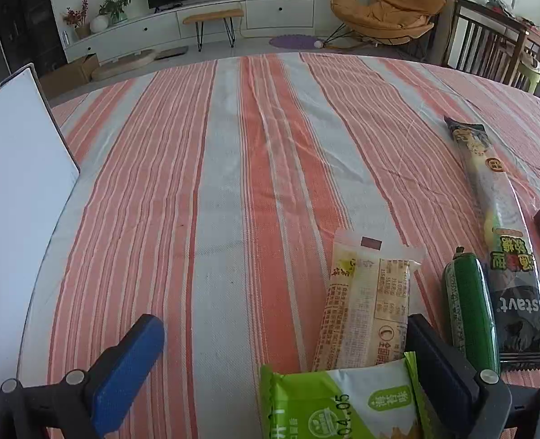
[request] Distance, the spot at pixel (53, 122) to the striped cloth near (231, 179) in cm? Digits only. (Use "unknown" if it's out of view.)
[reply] 14.2
